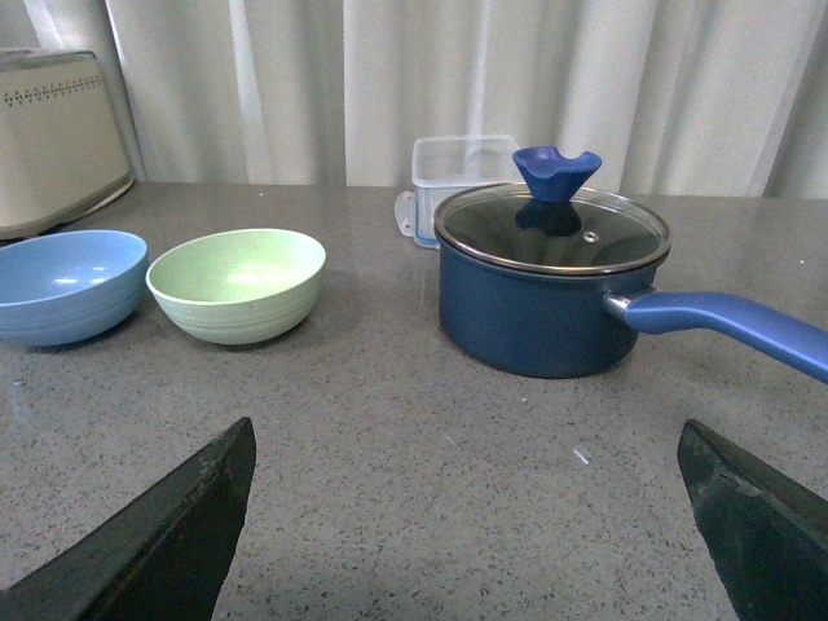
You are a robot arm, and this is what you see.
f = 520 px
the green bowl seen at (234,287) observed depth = 44.7 cm
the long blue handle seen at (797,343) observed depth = 23.4 cm
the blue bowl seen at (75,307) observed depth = 36.4 cm
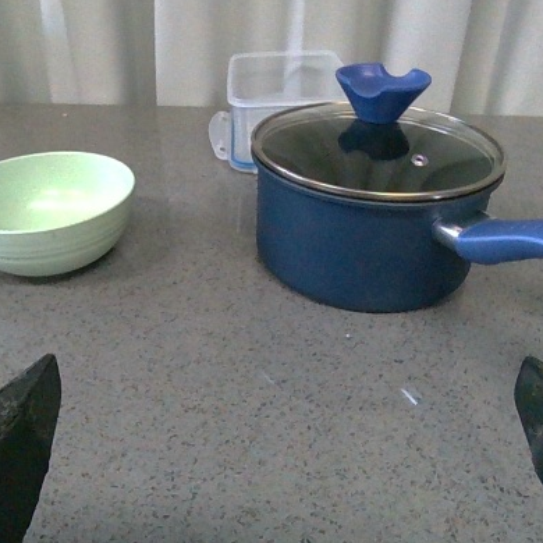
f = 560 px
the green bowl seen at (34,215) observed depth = 44.6 cm
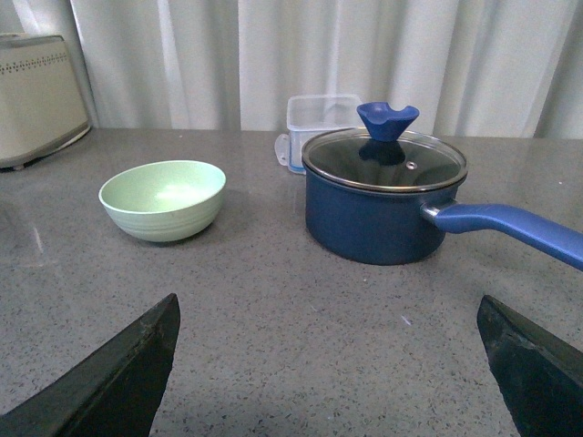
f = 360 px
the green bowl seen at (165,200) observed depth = 45.0 cm
